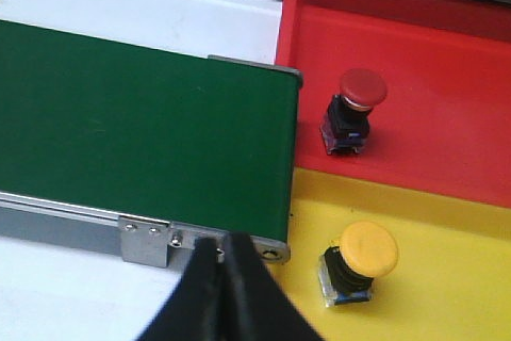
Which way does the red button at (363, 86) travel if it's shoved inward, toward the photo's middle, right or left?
Left

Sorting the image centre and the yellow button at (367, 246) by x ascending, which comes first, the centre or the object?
The centre

